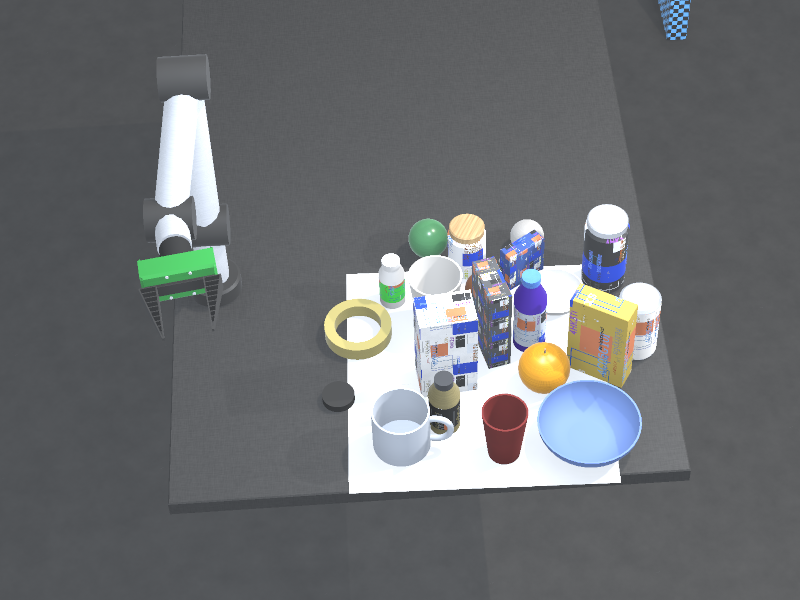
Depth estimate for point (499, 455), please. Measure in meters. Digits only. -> 2.78
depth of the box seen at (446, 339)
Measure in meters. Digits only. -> 2.79
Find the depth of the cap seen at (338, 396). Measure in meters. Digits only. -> 2.88
